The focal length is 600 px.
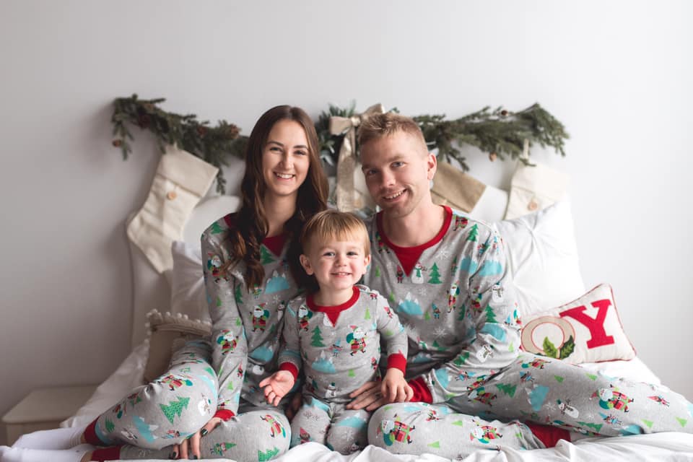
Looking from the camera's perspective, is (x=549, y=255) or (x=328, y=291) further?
(x=549, y=255)

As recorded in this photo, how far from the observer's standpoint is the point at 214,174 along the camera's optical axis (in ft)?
7.26

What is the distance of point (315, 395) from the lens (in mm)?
1565

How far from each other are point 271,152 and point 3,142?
3.93ft

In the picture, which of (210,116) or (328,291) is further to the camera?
(210,116)

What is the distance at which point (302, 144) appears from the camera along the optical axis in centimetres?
162

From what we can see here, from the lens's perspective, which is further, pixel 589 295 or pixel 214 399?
pixel 589 295

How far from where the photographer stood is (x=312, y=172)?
1.68 meters

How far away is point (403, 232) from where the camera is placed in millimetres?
1679

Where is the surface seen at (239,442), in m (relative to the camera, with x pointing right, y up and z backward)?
(-0.24, -0.47, -1.33)

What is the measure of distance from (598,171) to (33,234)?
7.33 ft

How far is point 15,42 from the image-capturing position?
7.01ft

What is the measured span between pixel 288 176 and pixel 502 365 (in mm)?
756

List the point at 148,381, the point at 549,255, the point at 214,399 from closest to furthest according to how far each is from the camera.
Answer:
the point at 214,399, the point at 148,381, the point at 549,255

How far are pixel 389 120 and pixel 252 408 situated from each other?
856 mm

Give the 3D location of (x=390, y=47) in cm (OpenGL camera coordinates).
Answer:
(17, 71, -230)

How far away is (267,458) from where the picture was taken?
1.33 meters

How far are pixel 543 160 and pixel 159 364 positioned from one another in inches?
65.0

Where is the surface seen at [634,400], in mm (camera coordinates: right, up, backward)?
(666, -391, -1379)

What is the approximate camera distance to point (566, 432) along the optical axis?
1.44 metres

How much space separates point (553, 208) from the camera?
2.22 metres

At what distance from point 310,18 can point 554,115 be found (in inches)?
41.1

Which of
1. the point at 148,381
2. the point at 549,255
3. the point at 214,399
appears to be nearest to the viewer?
the point at 214,399
